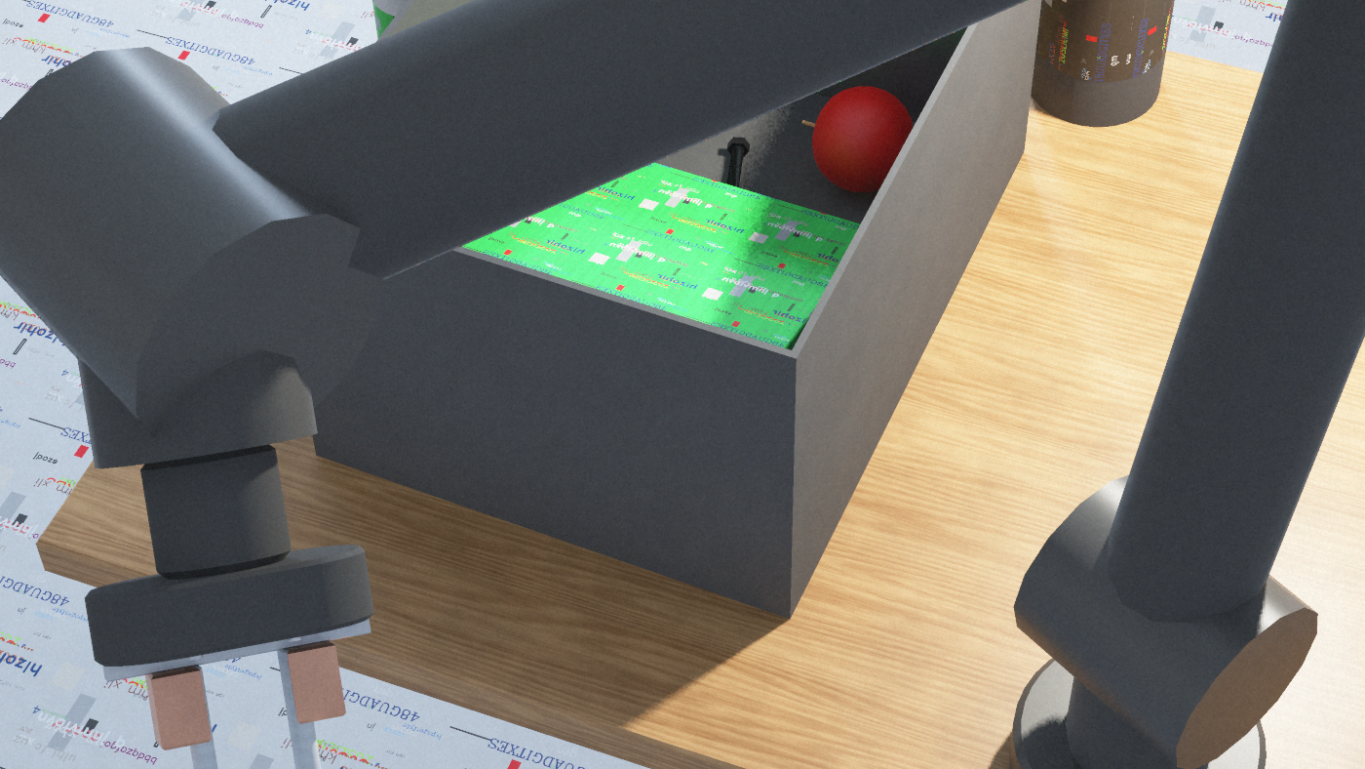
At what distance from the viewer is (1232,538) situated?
117.4 cm

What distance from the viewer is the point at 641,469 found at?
1.395 m

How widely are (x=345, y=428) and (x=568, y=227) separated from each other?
0.175m

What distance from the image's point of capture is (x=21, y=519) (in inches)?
92.42

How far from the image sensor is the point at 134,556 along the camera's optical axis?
1476 millimetres

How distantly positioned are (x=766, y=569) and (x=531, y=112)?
586 mm

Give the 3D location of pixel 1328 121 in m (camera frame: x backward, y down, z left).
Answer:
(-1.021, -0.103, -0.254)

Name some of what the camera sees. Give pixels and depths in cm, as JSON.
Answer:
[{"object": "bolt", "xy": [736, 159], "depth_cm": 165.7}]

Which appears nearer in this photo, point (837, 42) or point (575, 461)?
point (837, 42)

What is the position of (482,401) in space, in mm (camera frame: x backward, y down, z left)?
(-1411, 9, 109)

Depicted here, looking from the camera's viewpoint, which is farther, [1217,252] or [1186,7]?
[1186,7]

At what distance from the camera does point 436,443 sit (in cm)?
145.9

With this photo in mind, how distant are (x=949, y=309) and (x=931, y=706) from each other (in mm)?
289

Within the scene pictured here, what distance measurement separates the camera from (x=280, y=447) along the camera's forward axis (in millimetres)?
1526

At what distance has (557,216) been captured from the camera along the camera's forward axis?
152.5cm

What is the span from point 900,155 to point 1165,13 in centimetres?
35.2

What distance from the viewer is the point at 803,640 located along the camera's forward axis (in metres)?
1.430

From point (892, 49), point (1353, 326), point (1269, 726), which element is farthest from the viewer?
point (1269, 726)
